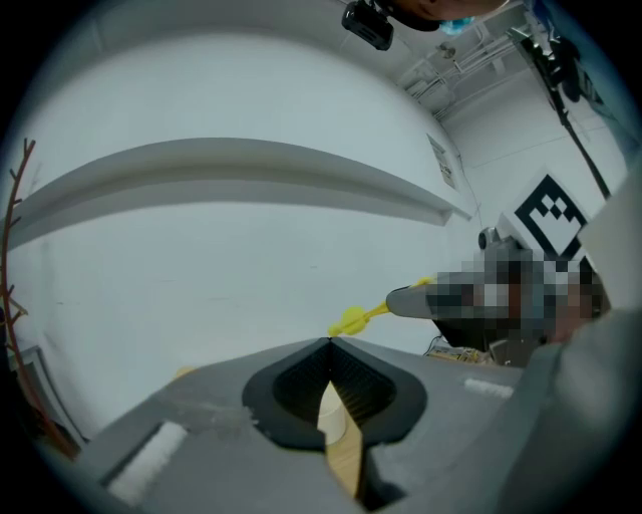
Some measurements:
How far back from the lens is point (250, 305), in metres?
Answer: approx. 0.477 m
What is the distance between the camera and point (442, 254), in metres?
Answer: approx. 1.146 m
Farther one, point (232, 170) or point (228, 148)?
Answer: point (232, 170)
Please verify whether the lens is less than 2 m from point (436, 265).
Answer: yep
